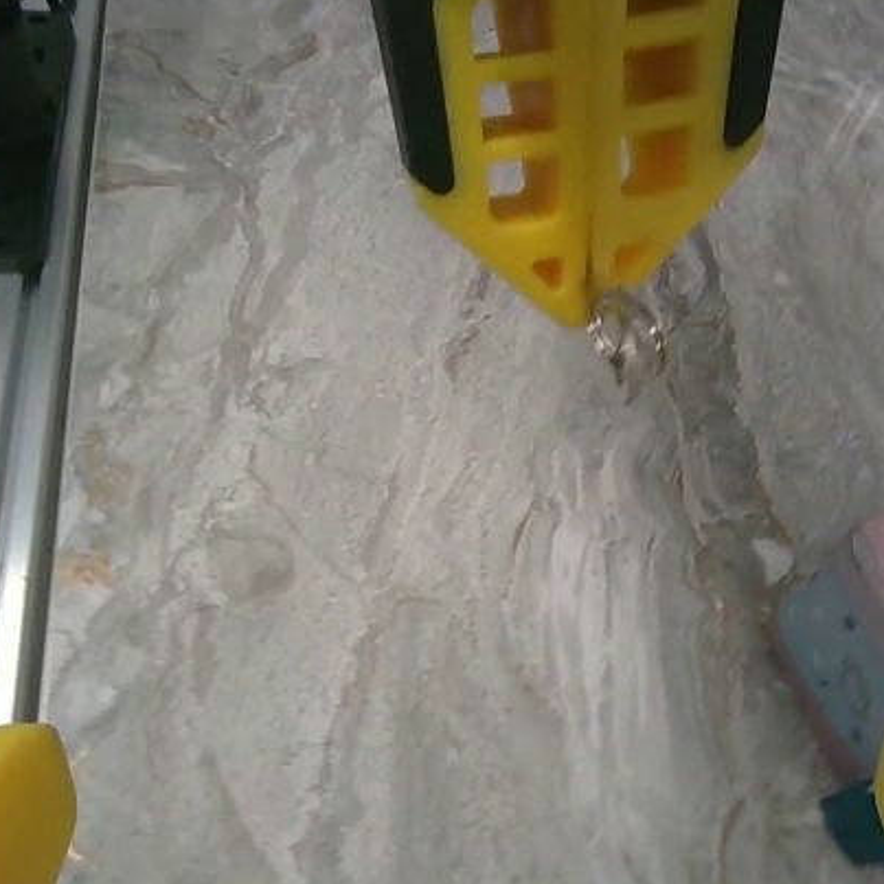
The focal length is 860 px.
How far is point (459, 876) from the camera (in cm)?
28.3
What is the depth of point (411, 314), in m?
0.418
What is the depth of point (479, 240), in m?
0.125
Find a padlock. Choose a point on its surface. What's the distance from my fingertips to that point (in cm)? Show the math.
Where the fingertips would meet: at (475, 757), depth: about 9.3 cm
Padlock: at (852, 819), depth: about 29.9 cm
Forward = object depth - fingertip depth = 29.9 - 9.3 = 20.6 cm
Right of the fingertips: about 13.5 cm
Down from the fingertips: about 10.1 cm
Distance = sqrt(forward^2 + right^2 + down^2) = sqrt(20.6^2 + 13.5^2 + 10.1^2) = 26.6 cm
